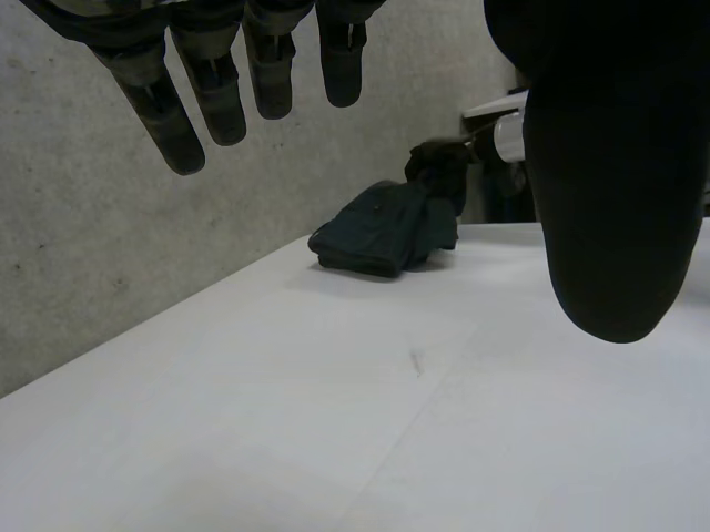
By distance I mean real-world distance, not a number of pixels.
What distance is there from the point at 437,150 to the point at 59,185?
547mm

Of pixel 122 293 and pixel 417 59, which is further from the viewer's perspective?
pixel 417 59

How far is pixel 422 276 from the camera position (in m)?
0.609

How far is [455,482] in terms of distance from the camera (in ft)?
0.925

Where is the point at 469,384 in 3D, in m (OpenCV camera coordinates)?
(0.097, 0.098, 0.372)

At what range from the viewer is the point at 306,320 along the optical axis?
56.4 cm

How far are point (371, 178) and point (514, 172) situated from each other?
657mm

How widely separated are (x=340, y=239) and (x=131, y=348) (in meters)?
0.344

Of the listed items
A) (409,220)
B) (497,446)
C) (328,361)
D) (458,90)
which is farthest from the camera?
(458,90)

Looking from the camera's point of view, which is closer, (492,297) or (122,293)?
(492,297)

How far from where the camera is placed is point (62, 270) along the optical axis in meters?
0.625

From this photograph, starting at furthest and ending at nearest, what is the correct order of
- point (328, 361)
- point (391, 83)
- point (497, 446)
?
point (391, 83), point (328, 361), point (497, 446)

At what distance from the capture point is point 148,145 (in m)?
0.716

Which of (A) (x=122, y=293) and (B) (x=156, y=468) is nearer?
(B) (x=156, y=468)

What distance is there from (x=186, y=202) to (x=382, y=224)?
0.360 metres

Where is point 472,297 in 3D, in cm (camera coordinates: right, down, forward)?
(13.8, 3.3, 51.9)

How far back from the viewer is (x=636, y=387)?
0.322 metres

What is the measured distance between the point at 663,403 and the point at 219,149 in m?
0.779

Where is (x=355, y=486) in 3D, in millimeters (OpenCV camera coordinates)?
(0, 149, 298)

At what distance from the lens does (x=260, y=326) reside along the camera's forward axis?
581mm

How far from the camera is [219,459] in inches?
13.91

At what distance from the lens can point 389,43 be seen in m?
1.265

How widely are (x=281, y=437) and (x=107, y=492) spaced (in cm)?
14.6
